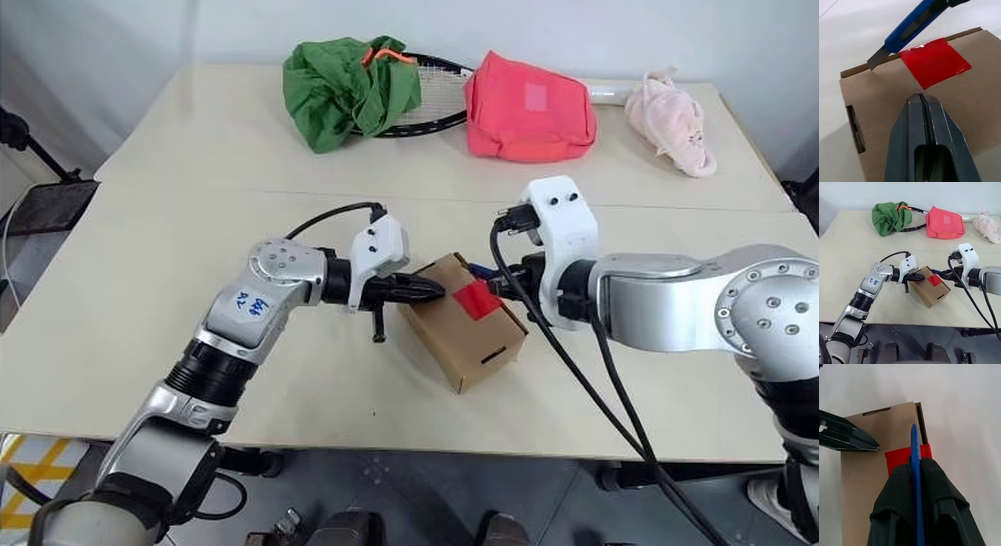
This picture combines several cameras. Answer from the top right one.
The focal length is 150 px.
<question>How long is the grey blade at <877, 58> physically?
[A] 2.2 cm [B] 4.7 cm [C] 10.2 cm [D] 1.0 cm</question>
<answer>[A] 2.2 cm</answer>
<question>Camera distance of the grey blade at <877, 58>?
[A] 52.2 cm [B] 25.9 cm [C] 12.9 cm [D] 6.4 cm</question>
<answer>[C] 12.9 cm</answer>
